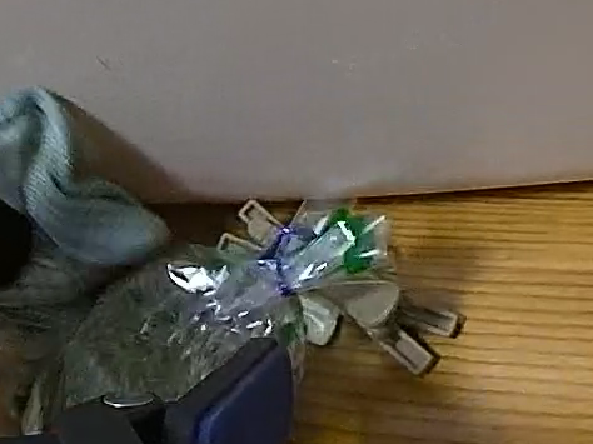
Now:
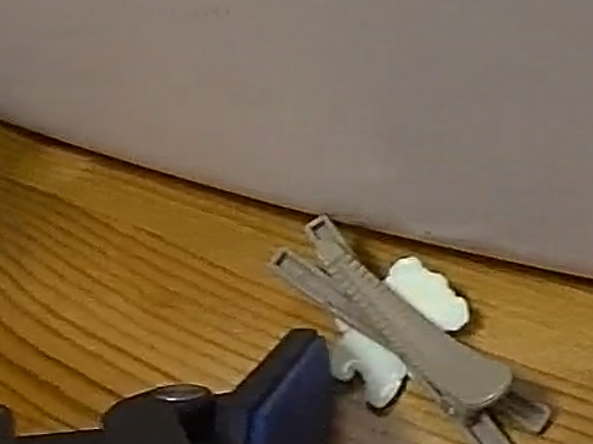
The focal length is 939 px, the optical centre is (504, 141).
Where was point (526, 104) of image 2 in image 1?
[340, 64]
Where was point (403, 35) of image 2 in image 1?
[229, 41]
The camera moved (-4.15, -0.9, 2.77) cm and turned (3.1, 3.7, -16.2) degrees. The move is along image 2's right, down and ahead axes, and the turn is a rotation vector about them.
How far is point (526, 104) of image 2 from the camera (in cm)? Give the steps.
Same point in image 1: (340, 64)
Lens distortion: small
With the camera's turn undone = (340, 64) rotated by (-3.1, -3.7, 16.2) degrees = (300, 62)
Parallax in x = 300 - 526 = -226 px
Pixels from centre = 300 - 504 = -204 px
Depth = (focal length * move right - pixels from centre * move ahead) / parallax = (939 * (-4.15) - (-204) * 2.77) / (-226) = (-3896.85 - (-565.08)) / (-226) = -3331.77 / (-226) = 14.7 cm
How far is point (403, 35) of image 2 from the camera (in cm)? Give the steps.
Same point in image 1: (229, 41)
Lens distortion: too large to triangulate
Depth by eye ≈ 14.2 cm
